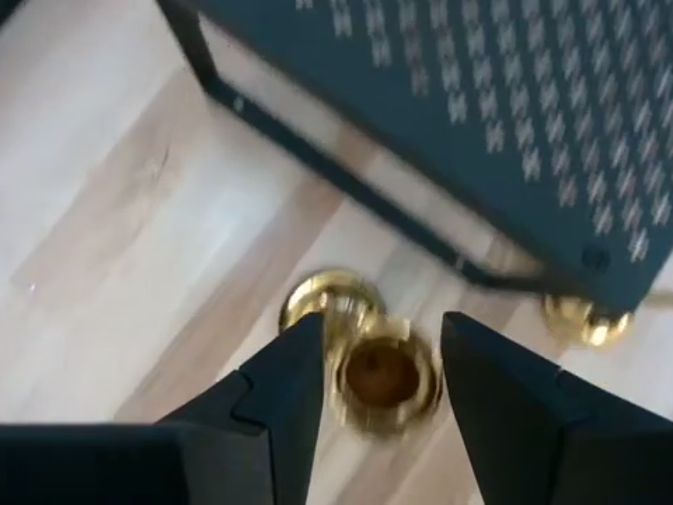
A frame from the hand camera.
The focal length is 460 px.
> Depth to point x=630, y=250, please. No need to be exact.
It's 6 in away.
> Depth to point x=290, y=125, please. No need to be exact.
It's 11 in away.
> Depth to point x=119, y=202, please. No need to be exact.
It's 11 in away.
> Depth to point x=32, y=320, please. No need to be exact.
It's 11 in away.
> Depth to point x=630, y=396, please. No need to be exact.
It's 12 in away.
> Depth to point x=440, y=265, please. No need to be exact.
It's 11 in away.
